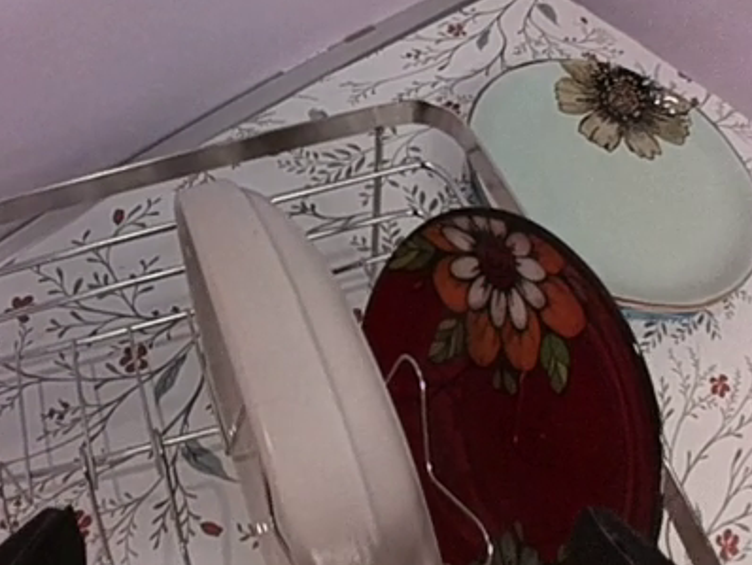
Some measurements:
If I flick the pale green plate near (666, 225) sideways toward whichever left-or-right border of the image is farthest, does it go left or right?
left
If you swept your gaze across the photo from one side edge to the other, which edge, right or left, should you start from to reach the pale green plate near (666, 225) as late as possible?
left
